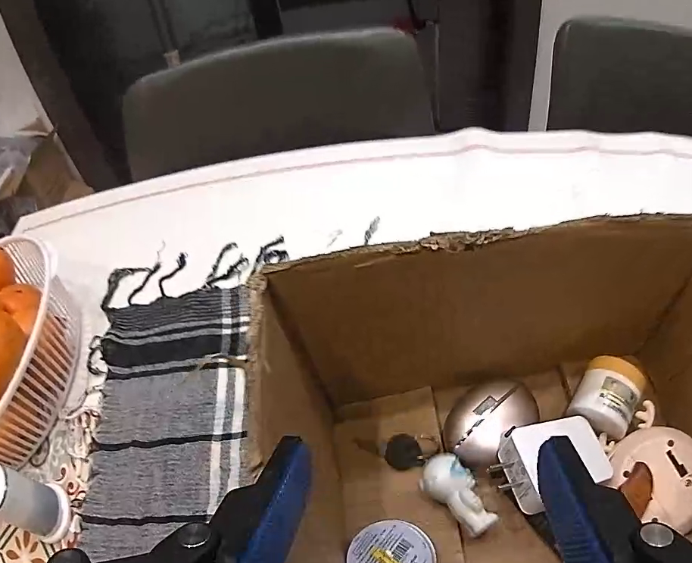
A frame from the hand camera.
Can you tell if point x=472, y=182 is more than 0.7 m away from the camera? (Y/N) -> N
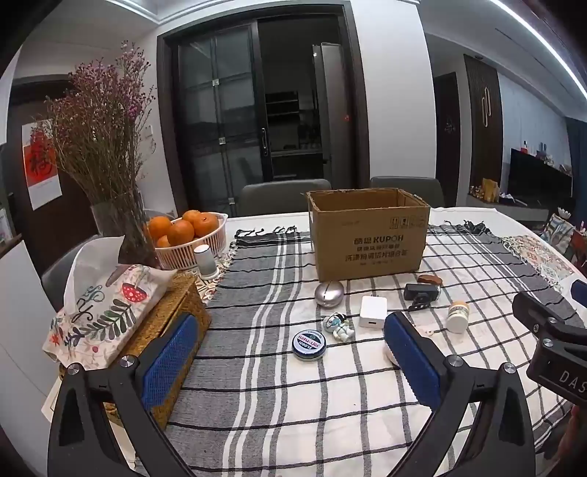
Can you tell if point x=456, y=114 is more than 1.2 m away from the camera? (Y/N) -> Y
